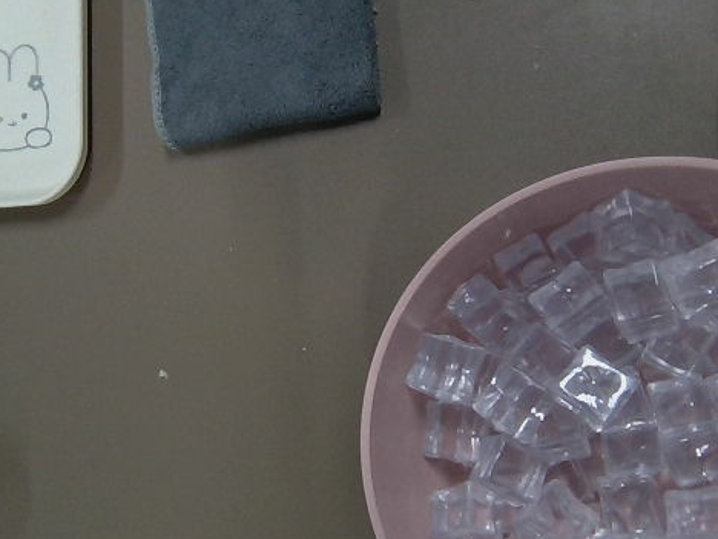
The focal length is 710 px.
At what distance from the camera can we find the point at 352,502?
357mm

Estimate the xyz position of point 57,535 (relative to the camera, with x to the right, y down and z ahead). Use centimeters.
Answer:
(-17.4, 15.3, 40.1)

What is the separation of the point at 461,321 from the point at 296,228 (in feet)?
0.395

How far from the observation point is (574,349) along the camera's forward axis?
27.7 centimetres

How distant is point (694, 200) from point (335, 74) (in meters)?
0.186

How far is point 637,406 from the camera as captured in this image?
0.900ft

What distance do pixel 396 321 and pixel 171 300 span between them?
18.0cm

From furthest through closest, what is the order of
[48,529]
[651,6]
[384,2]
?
[48,529] > [384,2] > [651,6]

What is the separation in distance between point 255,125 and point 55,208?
13.6cm

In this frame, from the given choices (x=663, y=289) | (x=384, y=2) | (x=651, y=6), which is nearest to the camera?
(x=663, y=289)

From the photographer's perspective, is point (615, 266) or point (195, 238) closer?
point (615, 266)

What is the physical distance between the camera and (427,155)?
36.0 centimetres

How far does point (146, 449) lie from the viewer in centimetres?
39.0

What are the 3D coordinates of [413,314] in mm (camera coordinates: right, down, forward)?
(20, 17, 267)

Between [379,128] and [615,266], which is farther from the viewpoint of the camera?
[379,128]

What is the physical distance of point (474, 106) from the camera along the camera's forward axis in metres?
0.355

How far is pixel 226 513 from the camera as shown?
0.375 m

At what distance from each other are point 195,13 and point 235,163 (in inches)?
3.31

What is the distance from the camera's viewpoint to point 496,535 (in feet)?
0.923

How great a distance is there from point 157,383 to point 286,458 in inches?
3.36

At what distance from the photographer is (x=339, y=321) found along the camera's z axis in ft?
1.200

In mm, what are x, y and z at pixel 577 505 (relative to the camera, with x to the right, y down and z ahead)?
(88, 96, 284)

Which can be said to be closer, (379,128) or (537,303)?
(537,303)
